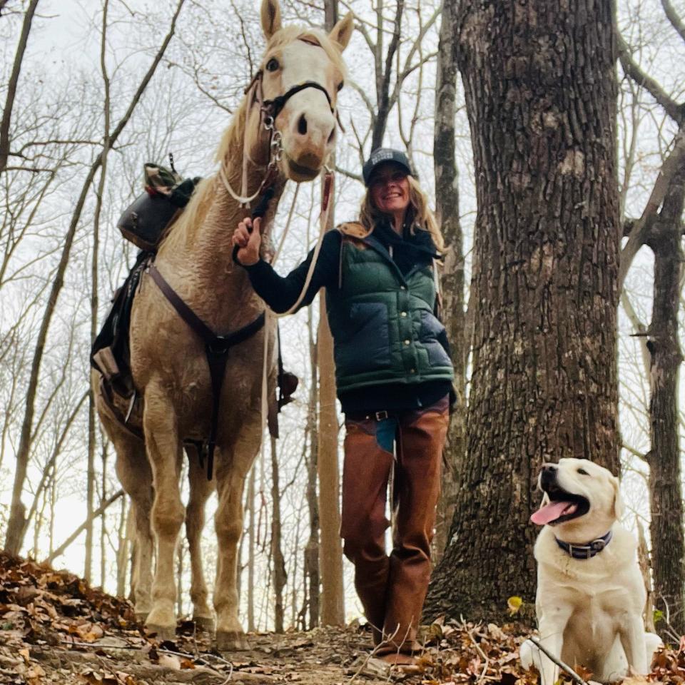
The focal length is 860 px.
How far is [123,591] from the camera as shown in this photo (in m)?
18.7

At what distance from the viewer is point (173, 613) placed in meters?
4.90

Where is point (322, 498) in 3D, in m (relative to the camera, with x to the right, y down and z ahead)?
(-0.24, 1.94, 10.75)

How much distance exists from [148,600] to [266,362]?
2.36m

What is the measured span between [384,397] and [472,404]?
1.02m

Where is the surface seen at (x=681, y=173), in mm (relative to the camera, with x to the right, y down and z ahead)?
(4311, -2158, 10984)

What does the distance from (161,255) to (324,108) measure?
157 cm

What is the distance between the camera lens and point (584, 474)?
12.1 feet

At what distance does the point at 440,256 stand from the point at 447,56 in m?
7.23

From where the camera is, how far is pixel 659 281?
11180 millimetres

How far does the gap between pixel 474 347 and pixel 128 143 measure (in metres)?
12.4

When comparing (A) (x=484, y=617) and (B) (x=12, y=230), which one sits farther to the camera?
(B) (x=12, y=230)

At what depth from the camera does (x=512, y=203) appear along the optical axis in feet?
17.9

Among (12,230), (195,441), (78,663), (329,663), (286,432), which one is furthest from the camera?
(286,432)

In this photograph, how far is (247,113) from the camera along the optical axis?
4965 mm

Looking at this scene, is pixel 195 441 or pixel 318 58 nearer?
pixel 318 58

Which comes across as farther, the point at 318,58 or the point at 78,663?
the point at 318,58

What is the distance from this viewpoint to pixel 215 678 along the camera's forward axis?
3.79 meters

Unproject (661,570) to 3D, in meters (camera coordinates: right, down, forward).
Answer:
(3.66, 2.62, 9.90)

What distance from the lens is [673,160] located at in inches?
425

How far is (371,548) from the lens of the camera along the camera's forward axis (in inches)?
177

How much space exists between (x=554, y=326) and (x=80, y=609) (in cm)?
340

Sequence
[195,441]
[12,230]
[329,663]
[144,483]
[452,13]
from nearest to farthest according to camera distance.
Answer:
[329,663] → [195,441] → [144,483] → [452,13] → [12,230]
